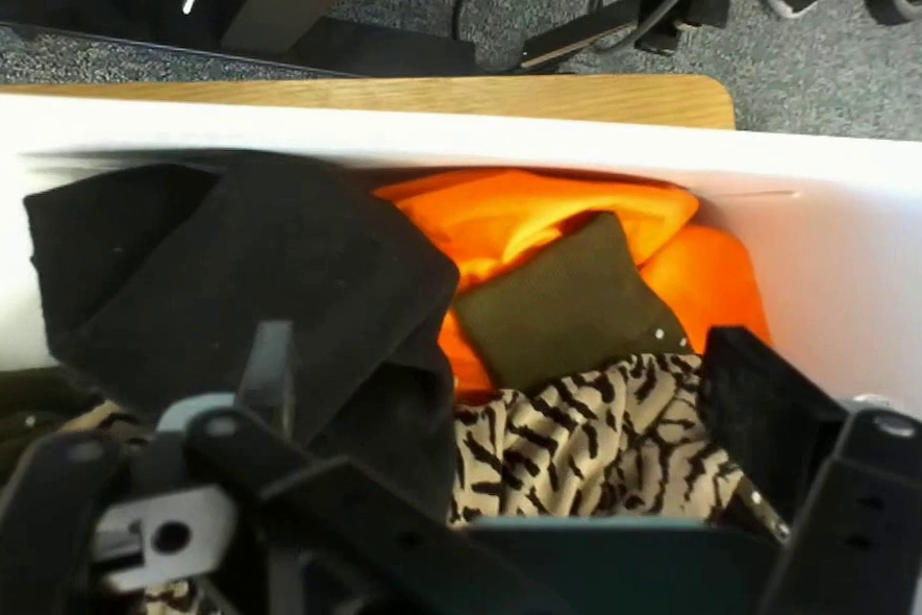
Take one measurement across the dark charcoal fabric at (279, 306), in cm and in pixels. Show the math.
Actual span: about 13.9 cm
Endpoints: (29, 228), (445, 359)
Span in pixels = sqrt((445 - 29)^2 + (359 - 228)^2) = 436 px
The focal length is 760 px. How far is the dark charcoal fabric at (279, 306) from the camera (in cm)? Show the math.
Distance = focal length * actual span / span in pixels = 760 * 13.9 / 436 = 24.2 cm
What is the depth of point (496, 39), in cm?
116.6
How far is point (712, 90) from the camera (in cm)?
40.1
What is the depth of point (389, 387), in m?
0.260
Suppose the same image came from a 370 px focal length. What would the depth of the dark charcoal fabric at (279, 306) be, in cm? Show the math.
Distance = focal length * actual span / span in pixels = 370 * 13.9 / 436 = 11.8 cm
